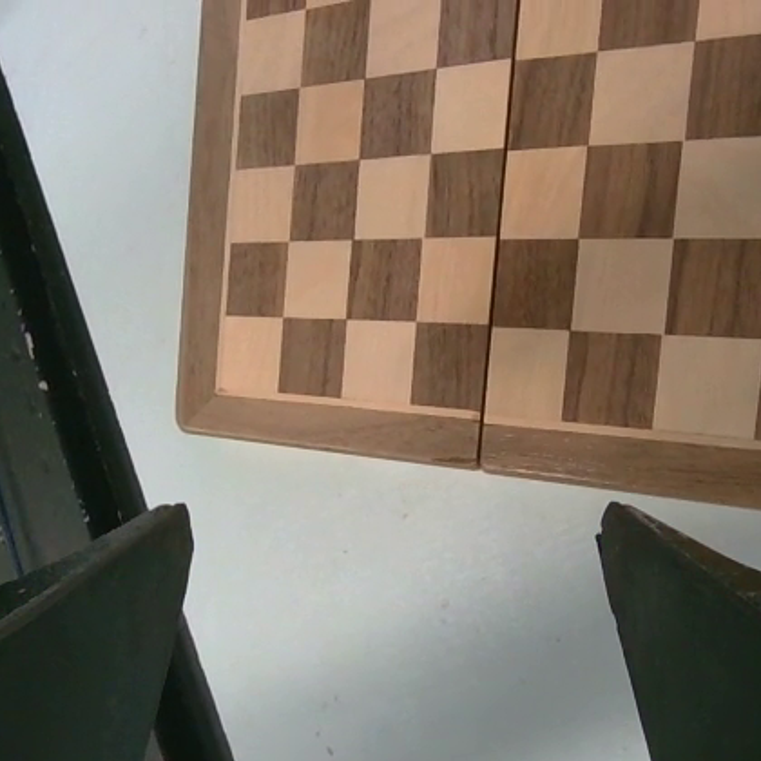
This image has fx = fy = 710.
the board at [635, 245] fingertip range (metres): 0.134
